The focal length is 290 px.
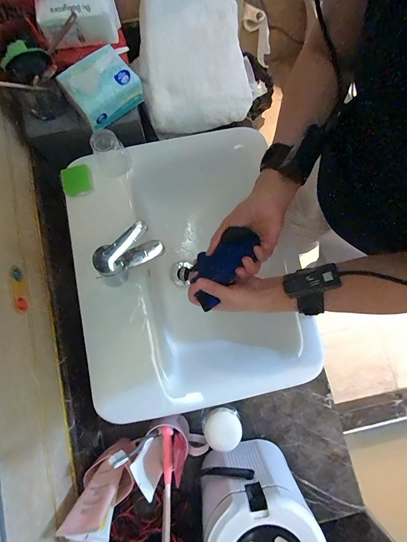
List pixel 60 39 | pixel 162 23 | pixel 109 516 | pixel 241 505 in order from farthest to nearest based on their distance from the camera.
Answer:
1. pixel 162 23
2. pixel 60 39
3. pixel 109 516
4. pixel 241 505

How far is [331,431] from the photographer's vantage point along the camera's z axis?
61.1 cm

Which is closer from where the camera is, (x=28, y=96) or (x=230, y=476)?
(x=230, y=476)

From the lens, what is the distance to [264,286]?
434 millimetres

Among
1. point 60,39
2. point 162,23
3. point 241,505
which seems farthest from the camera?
point 162,23

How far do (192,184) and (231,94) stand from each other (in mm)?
224

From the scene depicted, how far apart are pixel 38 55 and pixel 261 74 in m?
1.000

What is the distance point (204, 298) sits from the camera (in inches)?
17.05

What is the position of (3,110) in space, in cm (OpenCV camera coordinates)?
(-36.2, -29.0, 52.2)

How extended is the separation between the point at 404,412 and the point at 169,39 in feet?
4.591

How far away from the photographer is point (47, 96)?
0.549 m

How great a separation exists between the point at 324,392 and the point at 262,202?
458mm

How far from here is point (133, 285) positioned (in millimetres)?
565

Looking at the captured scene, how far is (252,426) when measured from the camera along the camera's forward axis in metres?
0.610

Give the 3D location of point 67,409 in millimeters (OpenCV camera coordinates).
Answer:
(-248, 253, 523)

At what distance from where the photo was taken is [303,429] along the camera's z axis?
610 mm

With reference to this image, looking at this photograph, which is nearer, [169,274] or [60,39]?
[60,39]

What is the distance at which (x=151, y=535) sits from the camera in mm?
536

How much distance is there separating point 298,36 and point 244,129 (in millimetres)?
1049

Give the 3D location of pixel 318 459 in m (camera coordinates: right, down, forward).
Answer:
(0.240, 0.394, 0.601)

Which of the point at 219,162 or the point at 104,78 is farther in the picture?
the point at 219,162

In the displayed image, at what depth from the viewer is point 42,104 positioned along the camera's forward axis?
21.80 inches

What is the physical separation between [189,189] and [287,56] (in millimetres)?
1149
